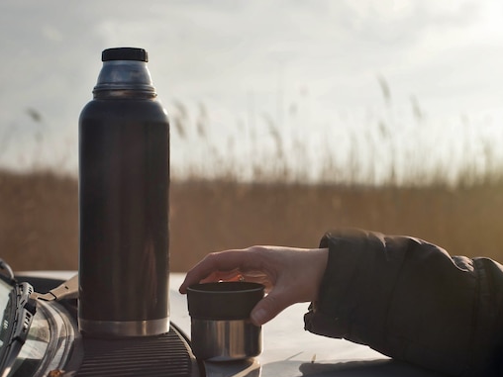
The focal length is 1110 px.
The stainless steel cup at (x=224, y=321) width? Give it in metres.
0.078
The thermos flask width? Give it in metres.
0.091
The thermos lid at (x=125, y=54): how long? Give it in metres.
0.050
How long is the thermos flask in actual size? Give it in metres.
0.302
